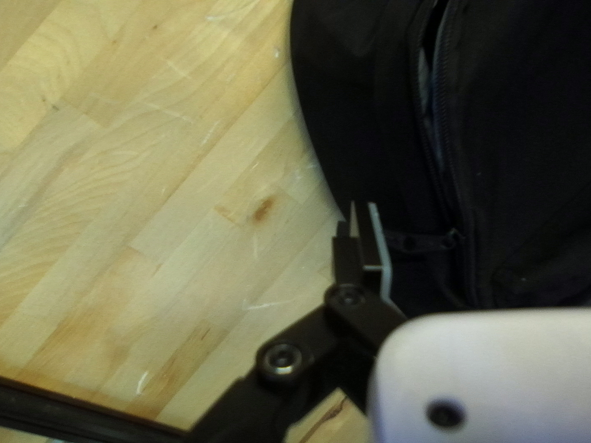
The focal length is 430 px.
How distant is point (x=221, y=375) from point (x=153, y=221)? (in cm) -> ~16 cm
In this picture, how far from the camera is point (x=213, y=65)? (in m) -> Point (x=213, y=65) sits about 0.28 m away.
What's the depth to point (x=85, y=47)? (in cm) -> 25 cm, roughly.
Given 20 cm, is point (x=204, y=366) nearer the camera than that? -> nope
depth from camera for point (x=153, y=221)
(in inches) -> I'd say 12 in.
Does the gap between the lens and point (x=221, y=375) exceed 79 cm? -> nope
